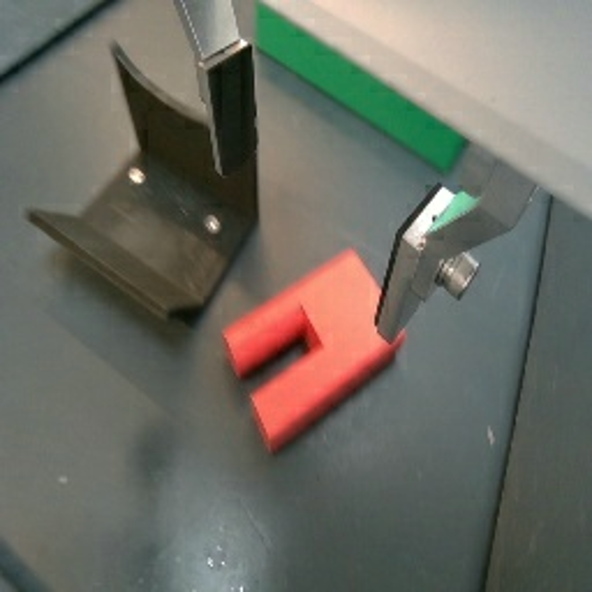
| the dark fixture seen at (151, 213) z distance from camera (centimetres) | 28.2 |
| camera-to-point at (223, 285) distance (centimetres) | 26.5 |
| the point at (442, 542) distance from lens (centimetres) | 20.0 |
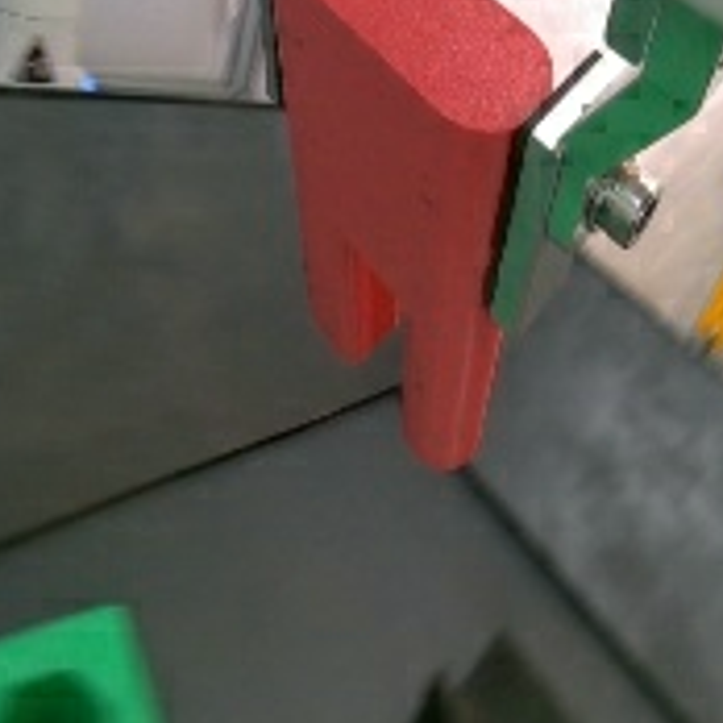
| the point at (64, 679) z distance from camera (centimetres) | 31.8 |
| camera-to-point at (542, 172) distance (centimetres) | 10.4 |
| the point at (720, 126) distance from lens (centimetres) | 62.4 |
